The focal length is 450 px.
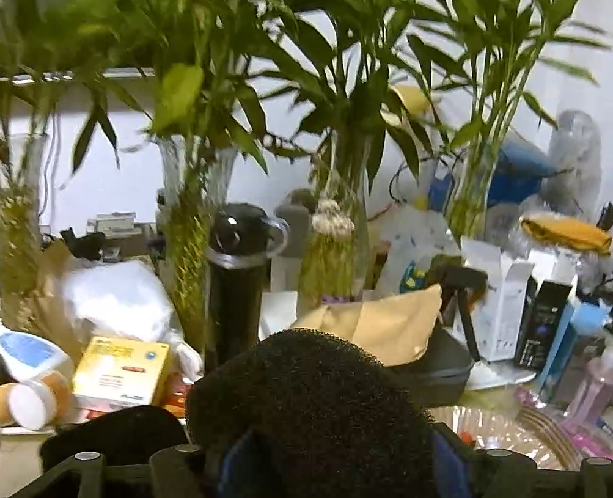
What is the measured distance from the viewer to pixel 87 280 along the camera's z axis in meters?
0.614

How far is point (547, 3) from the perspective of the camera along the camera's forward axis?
0.565m

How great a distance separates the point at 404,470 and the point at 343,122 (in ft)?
1.905

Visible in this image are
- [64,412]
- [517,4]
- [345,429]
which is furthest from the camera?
[517,4]

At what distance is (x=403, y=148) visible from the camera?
2.281ft

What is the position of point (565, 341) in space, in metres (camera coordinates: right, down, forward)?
(0.381, 0.127, 0.593)

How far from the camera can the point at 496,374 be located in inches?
25.46

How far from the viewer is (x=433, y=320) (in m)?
0.485

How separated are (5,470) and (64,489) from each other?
1.475ft

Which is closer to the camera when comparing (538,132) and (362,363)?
(362,363)

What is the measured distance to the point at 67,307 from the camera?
56.9 centimetres

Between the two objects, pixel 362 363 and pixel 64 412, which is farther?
pixel 64 412

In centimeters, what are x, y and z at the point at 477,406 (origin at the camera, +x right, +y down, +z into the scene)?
(23.2, 20.9, 56.6)

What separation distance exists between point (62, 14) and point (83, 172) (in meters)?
0.731

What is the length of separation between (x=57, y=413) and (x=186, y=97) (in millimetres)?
367

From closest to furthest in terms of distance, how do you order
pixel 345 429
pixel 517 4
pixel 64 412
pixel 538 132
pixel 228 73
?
pixel 345 429, pixel 64 412, pixel 228 73, pixel 517 4, pixel 538 132

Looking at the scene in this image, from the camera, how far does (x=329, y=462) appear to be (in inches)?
4.08

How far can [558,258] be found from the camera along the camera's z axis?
0.666m

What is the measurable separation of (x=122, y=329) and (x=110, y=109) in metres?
0.703

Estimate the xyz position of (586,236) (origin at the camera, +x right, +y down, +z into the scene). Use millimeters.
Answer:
(539, -43, 778)

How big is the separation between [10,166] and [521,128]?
1.325 m

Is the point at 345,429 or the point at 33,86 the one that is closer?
the point at 345,429

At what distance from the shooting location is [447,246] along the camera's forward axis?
2.478 feet
